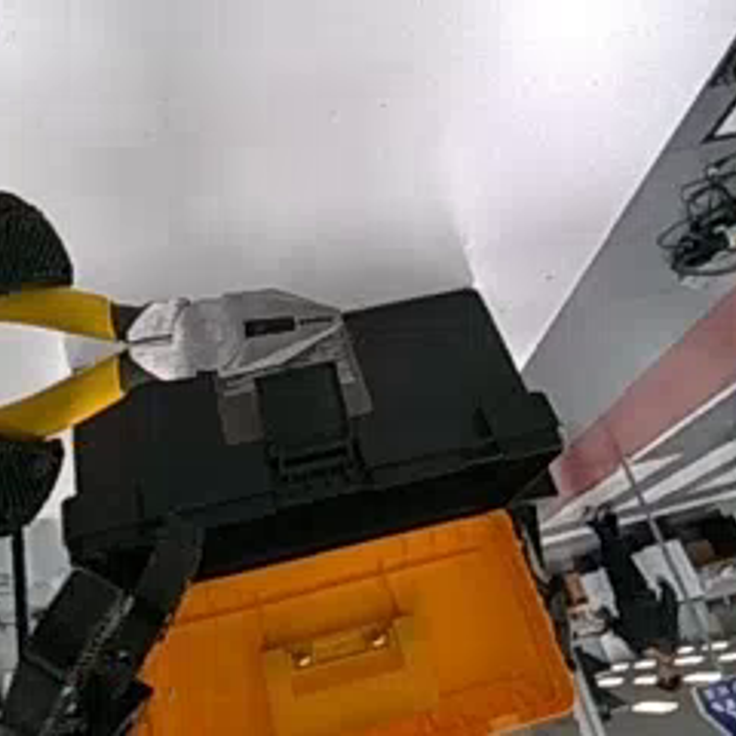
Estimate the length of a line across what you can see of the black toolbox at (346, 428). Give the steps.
Real span ≈ 33.0 cm
Endpoints: (70, 496), (523, 386)
Span in pixels = √((523 - 70)² + (496 - 386)²) = 466 px
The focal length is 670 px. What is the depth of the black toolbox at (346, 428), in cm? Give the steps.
Depth = focal length × real span / span in pixels = 670 × 33.0 / 466 = 47.4 cm
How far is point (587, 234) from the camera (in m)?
0.504
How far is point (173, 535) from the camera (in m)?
0.420
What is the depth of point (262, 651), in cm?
60.7
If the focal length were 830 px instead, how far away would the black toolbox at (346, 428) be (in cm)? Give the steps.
Depth = focal length × real span / span in pixels = 830 × 33.0 / 466 = 58.8 cm
